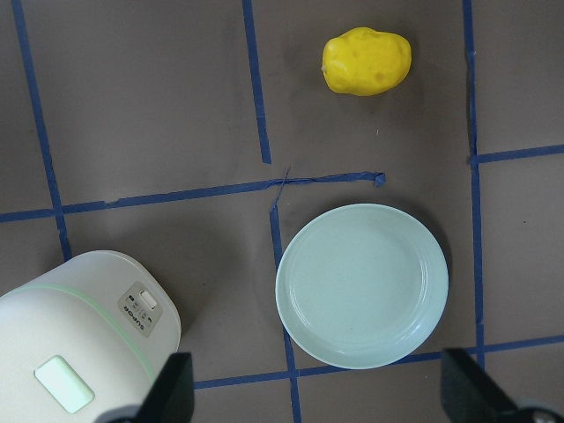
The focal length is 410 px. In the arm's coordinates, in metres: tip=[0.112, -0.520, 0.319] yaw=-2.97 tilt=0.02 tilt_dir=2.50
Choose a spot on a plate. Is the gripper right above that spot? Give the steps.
Plate: at (363, 273)
Spot straight below the gripper: (290, 231)
Gap right in the image ≈ 0.084 m
Gap up in the image ≈ -0.049 m
Image right, in the arm's axes = (cos(yaw), sin(yaw)) = (cos(-2.97), sin(-2.97)) = (-0.985, -0.171)
Image up, in the arm's axes = (-sin(yaw), cos(yaw)) = (0.171, -0.985)
Move = gap right · image right + gap up · image up = 0.084 · (-0.985, -0.171) + (-0.049) · (0.171, -0.985) = (-0.091, 0.034) m
Goal = tip + move = (0.112, -0.520) + (-0.091, 0.034) = (0.021, -0.486) m
Length of the move = √((-0.091)² + 0.034²) = 0.097 m
Lined up (within 0.02 m)? 0.097 ≥ 0.02, so no
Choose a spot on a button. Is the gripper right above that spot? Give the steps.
Button: at (145, 295)
Spot straight below the gripper: (290, 231)
Gap right in the image ≈ -0.146 m
Gap up in the image ≈ -0.050 m
Image right, in the arm's axes = (cos(yaw), sin(yaw)) = (cos(-2.97), sin(-2.97)) = (-0.985, -0.171)
Image up, in the arm's axes = (-sin(yaw), cos(yaw)) = (0.171, -0.985)
Move = gap right · image right + gap up · image up = -0.146 · (-0.985, -0.171) + (-0.050) · (0.171, -0.985) = (0.135, 0.074) m
Goal = tip + move = (0.112, -0.520) + (0.135, 0.074) = (0.247, -0.446) m
Length of the move = √(0.135² + 0.074²) = 0.154 m
Lined up (within 0.02 m)? 0.154 ≥ 0.02, so no
